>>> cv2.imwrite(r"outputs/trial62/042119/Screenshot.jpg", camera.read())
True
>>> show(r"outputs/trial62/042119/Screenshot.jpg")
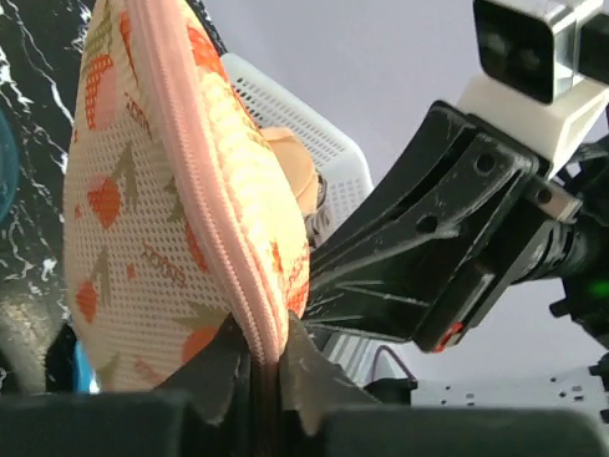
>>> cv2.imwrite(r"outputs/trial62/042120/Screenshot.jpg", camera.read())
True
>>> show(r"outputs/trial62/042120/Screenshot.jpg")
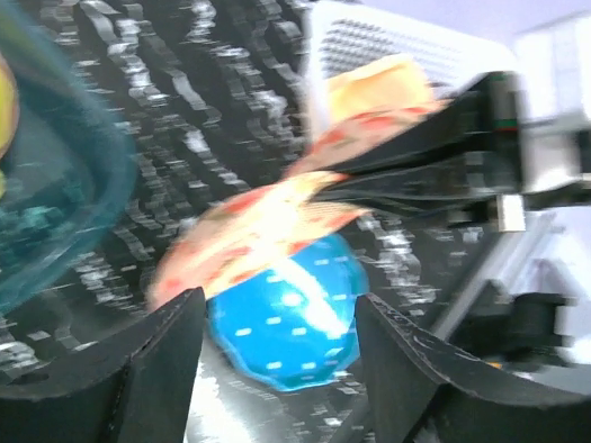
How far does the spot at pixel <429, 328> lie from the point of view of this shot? approx. 59.9 centimeters
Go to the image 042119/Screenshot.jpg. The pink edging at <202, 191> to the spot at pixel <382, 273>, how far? approx. 13.4 centimeters
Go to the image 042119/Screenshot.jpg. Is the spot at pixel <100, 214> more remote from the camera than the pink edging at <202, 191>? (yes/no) yes
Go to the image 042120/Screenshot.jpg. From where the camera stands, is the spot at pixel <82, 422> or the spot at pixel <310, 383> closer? the spot at pixel <82, 422>
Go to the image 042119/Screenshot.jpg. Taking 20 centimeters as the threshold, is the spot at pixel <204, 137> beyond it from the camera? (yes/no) no
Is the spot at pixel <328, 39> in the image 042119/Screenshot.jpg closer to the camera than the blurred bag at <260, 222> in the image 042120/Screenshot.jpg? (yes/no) no
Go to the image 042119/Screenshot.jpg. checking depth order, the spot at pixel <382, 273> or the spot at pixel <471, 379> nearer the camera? the spot at pixel <382, 273>
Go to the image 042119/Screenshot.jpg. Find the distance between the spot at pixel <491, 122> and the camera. approx. 21.8 centimeters
